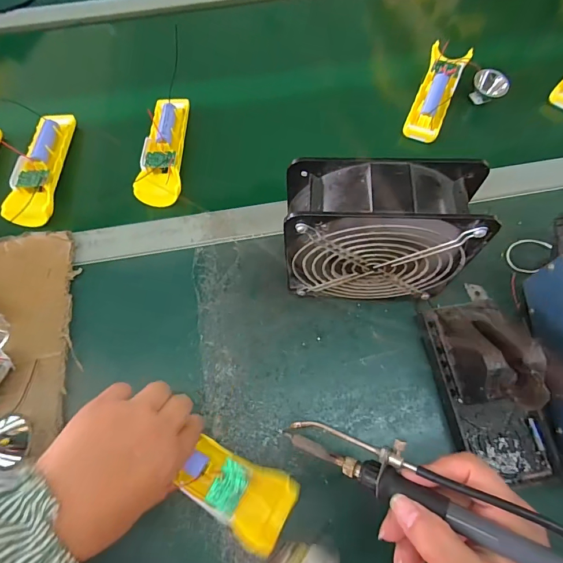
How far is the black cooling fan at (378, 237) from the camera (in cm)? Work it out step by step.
Edge pixels: (283, 228), (499, 231)
Physical span ≈ 18.8 cm
Span in the image = √((499 - 283)² + (231 - 228)²) = 216 px
Focal length ≈ 370 px
Depth = focal length × physical span / span in the image = 370 × 18.8 / 216 = 32.2 cm
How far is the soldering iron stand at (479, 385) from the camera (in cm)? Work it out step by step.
Edge pixels: (464, 284), (523, 483)
Physical span ≈ 17.8 cm
Span in the image = √((523 - 464)² + (483 - 284)²) = 208 px
Depth = focal length × physical span / span in the image = 370 × 17.8 / 208 = 31.7 cm
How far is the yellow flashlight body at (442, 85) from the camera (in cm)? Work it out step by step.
Edge pixels: (439, 41), (405, 137)
Physical span ≈ 13.1 cm
Span in the image = √((439 - 405)² + (137 - 41)²) = 102 px
Depth = focal length × physical span / span in the image = 370 × 13.1 / 102 = 47.5 cm
